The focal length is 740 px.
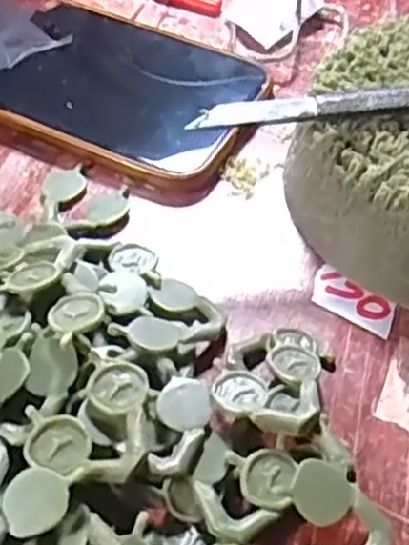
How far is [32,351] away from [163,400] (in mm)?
37

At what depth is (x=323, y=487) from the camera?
18.9 cm

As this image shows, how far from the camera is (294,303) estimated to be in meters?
0.237

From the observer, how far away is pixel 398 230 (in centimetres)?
21.8

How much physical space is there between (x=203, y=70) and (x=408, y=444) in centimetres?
16.7

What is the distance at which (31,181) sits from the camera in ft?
0.896

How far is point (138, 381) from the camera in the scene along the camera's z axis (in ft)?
0.652

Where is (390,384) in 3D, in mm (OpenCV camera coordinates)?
(55, 33, 219)

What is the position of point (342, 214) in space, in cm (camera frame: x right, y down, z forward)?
(4.4, -1.8, 23.0)

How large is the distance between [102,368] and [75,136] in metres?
0.107

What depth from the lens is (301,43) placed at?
0.320 m

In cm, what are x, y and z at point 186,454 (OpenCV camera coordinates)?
(-0.4, 4.5, 19.2)

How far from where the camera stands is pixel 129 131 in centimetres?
27.4

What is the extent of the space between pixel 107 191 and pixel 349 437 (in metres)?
0.122

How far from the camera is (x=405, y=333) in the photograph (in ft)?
0.752

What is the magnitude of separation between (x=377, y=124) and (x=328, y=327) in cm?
6.5

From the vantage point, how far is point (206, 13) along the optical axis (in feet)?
1.102

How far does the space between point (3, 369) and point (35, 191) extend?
93 mm
